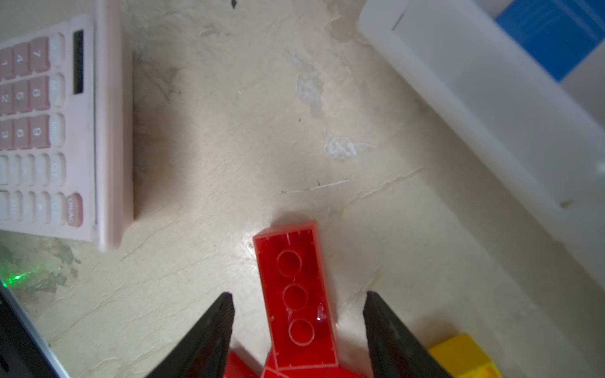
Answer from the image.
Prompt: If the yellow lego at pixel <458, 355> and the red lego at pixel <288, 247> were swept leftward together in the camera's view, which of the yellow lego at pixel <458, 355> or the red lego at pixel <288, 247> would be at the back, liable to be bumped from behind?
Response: the yellow lego

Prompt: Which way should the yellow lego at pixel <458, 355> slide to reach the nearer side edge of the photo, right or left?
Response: right

